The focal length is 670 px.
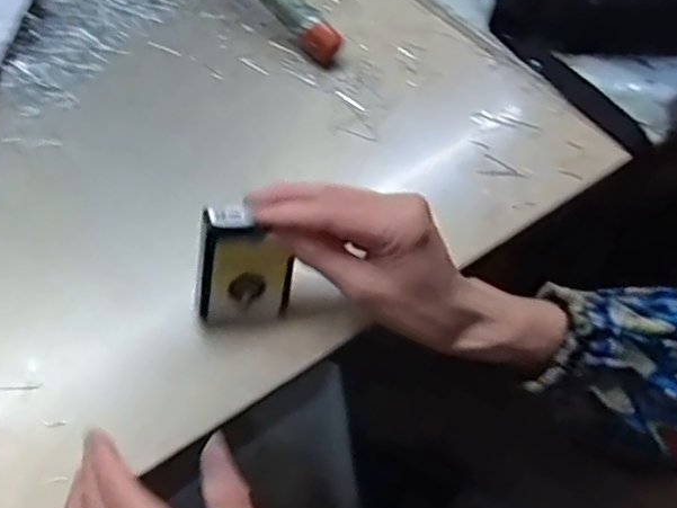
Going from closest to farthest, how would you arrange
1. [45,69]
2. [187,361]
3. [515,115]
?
[187,361] → [45,69] → [515,115]

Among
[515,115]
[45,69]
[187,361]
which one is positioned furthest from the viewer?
[515,115]

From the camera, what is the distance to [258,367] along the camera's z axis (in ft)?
1.35

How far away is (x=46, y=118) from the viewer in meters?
0.48

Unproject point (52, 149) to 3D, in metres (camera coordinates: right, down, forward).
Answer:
(-0.214, -0.078, 0.463)

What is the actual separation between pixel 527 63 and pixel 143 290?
37.4 cm

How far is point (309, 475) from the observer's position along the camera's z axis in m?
0.44

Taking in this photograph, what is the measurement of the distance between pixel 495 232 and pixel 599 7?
0.750ft

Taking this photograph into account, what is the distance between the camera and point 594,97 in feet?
1.88

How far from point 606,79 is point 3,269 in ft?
1.61

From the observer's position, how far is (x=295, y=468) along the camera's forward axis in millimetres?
438

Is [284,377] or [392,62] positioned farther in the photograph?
[392,62]

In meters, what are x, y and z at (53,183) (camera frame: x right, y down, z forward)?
(-0.206, -0.051, 0.449)

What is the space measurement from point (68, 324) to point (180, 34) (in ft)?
0.93

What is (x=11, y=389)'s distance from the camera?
365 millimetres

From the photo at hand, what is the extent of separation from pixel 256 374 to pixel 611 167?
31.3 centimetres

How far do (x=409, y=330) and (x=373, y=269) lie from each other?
3.9 cm

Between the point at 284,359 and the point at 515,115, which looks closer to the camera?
the point at 284,359

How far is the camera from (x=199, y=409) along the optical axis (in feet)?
1.28

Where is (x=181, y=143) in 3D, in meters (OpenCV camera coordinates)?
(-0.123, -0.086, 0.504)

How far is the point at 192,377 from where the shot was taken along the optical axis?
1.311 ft

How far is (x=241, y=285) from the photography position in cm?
39.5
